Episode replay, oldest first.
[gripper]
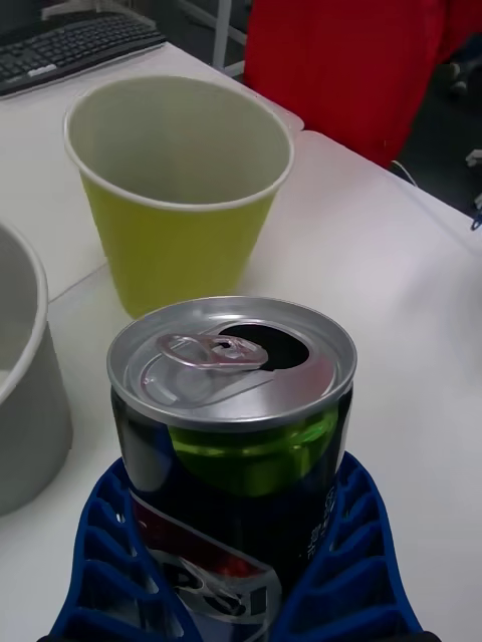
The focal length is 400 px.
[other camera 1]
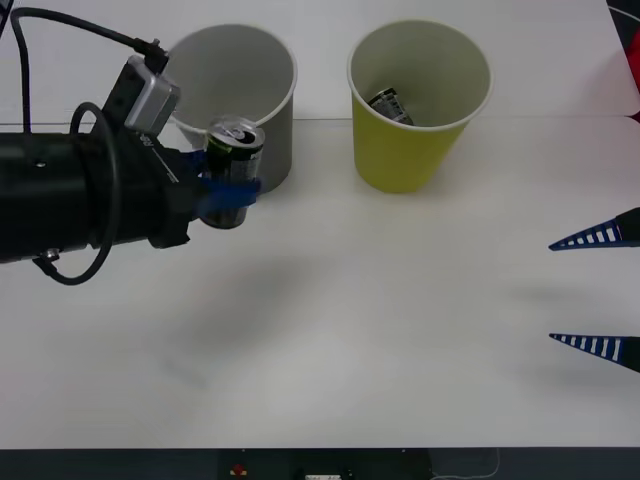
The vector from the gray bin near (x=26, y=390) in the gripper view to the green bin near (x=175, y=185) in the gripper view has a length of 13 inches.
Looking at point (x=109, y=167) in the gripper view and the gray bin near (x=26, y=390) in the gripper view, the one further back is point (x=109, y=167) in the gripper view.
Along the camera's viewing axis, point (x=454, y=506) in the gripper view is 17 inches out.
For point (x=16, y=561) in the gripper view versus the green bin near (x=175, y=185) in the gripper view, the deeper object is the green bin near (x=175, y=185) in the gripper view.
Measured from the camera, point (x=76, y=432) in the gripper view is 16 inches away.
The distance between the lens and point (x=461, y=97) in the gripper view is 111 inches.
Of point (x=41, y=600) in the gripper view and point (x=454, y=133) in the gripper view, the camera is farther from point (x=454, y=133) in the gripper view.
